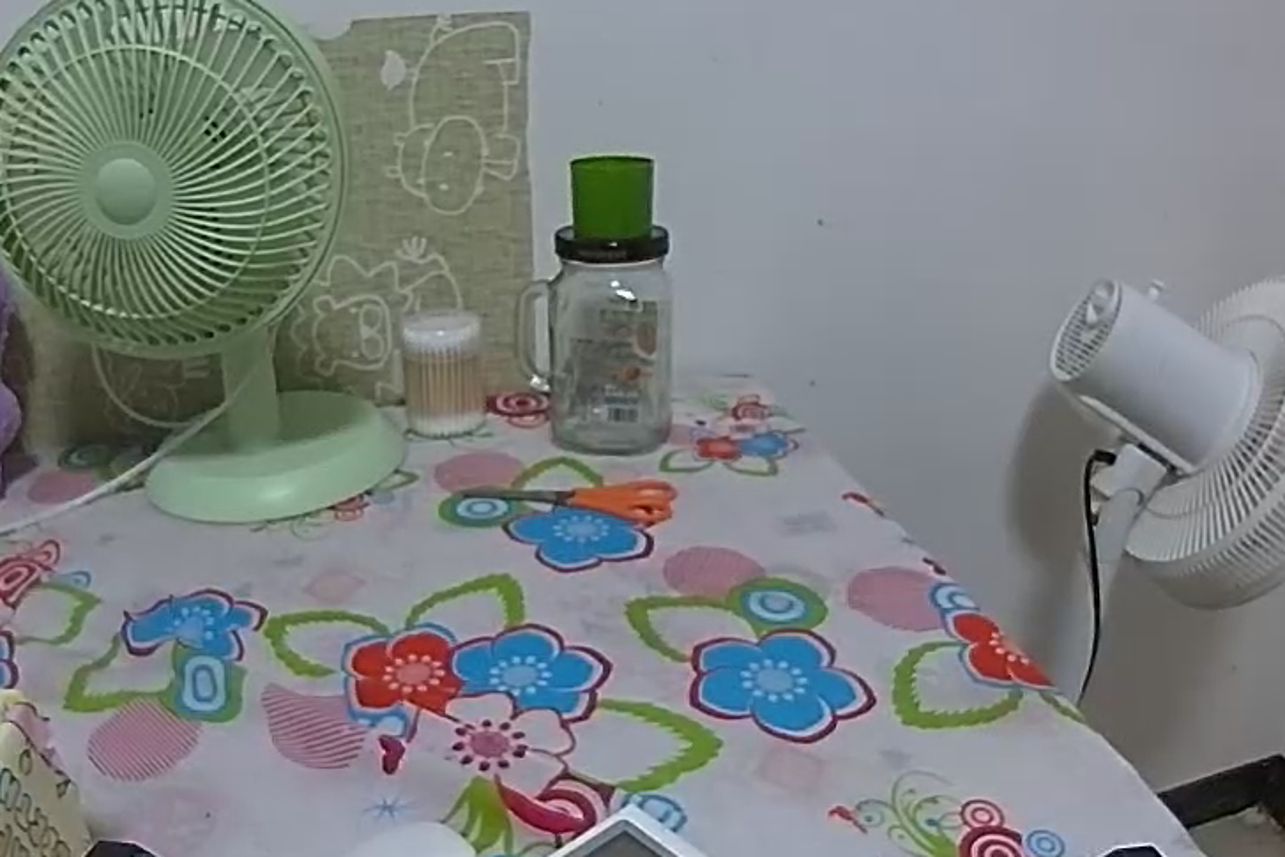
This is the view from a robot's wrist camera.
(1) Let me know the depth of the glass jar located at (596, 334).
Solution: Roughly 671mm.
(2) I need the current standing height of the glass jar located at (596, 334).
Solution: It's 129mm tall.
